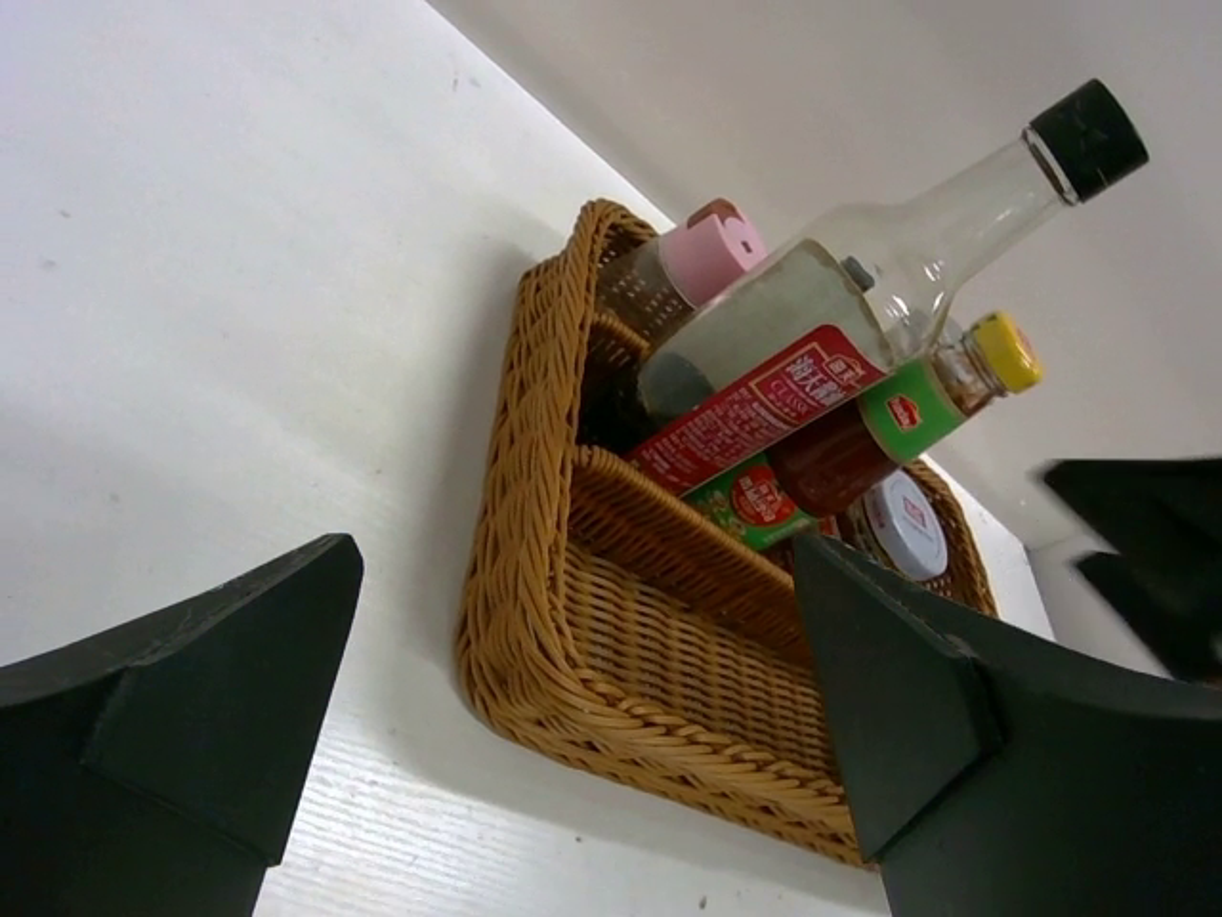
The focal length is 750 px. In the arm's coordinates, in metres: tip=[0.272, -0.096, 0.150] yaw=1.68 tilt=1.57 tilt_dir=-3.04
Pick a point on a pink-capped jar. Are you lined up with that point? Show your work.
Pink-capped jar: pixel (697, 258)
Where the gripper would land if lowered straight down: (279, 733)
Gap right in the picture ≈ 0.095 m
Gap up in the picture ≈ 0.217 m
Picture right, in the arm's axes = (cos(yaw), sin(yaw)) = (cos(1.68), sin(1.68)) = (-0.109, 0.994)
Picture up, in the arm's axes = (-sin(yaw), cos(yaw)) = (-0.994, -0.109)
Move = gap right × picture right + gap up × picture up = 0.095 × (-0.109, 0.994) + 0.217 × (-0.994, -0.109) = (-0.226, 0.071) m
Goal = tip + move = (0.272, -0.096) + (-0.226, 0.071) = (0.046, -0.025) m
Distance to move = √((-0.226)² + 0.071²) = 0.237 m
Lined up (within 0.02 m)? 0.237 ≥ 0.02, so no
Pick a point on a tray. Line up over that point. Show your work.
Tray: pixel (631, 648)
Where the gripper would land if lowered straight down: (279, 733)
Gap right in the picture ≈ 0.138 m
Gap up in the picture ≈ 0.066 m
Picture right, in the arm's axes = (cos(yaw), sin(yaw)) = (cos(1.68), sin(1.68)) = (-0.109, 0.994)
Picture up, in the arm's axes = (-sin(yaw), cos(yaw)) = (-0.994, -0.109)
Move = gap right × picture right + gap up × picture up = 0.138 × (-0.109, 0.994) + 0.066 × (-0.994, -0.109) = (-0.081, 0.130) m
Goal = tip + move = (0.272, -0.096) + (-0.081, 0.130) = (0.191, 0.034) m
Distance to move = √((-0.081)² + 0.130²) = 0.153 m
Lined up before moving (within 0.02 m)? 0.153 ≥ 0.02, so no
